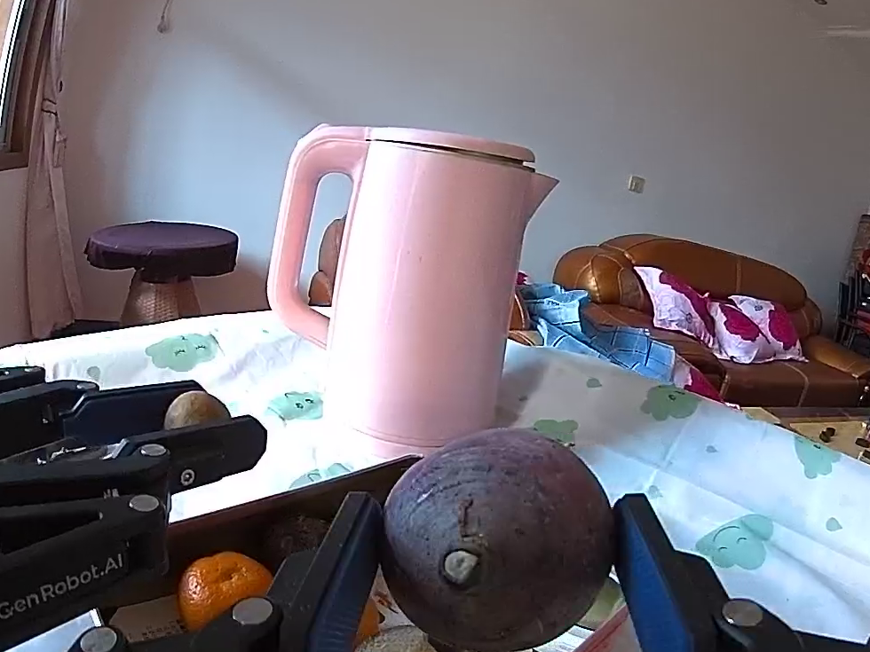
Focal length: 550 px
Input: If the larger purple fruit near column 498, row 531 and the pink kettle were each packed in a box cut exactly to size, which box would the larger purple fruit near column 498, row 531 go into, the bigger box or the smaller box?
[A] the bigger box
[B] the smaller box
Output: [B]
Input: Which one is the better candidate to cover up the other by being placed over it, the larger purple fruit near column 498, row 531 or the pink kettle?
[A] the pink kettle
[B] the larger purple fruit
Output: [A]
